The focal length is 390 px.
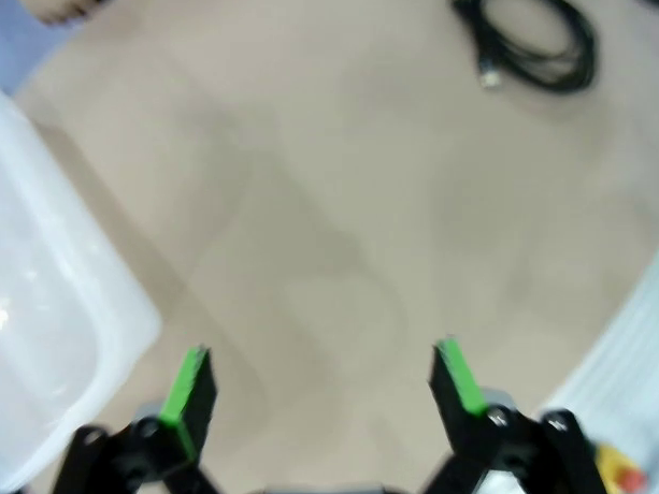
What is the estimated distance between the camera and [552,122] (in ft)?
1.01

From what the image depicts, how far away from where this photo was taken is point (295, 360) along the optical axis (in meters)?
0.29

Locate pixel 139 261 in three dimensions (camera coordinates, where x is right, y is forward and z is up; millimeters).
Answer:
(-157, 295, -11)

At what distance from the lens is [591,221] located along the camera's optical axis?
304 mm

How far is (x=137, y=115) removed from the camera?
0.30 meters

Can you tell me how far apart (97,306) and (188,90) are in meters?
0.21

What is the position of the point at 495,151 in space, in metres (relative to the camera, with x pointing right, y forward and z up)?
(0.141, 0.306, 0.081)

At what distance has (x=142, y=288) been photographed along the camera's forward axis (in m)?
0.29

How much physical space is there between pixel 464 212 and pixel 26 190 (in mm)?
316

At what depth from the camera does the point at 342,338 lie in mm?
295

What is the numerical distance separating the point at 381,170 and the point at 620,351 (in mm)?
433

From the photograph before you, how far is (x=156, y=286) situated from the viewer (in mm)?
294

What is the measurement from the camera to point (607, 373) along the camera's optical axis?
42.6 cm

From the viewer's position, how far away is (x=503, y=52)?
0.30 metres

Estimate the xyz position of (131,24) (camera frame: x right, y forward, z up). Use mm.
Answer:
(-197, 311, 225)

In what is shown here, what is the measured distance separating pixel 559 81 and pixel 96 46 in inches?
18.09

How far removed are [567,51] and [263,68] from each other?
12.04 inches

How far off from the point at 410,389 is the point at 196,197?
23.1 centimetres
